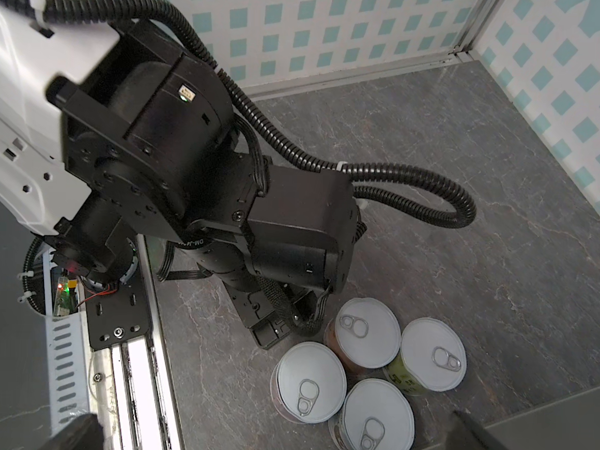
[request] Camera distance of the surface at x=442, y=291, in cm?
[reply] 50.3
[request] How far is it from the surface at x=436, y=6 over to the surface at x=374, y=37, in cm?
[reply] 13.0
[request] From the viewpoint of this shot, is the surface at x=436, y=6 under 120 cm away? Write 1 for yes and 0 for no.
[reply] 1
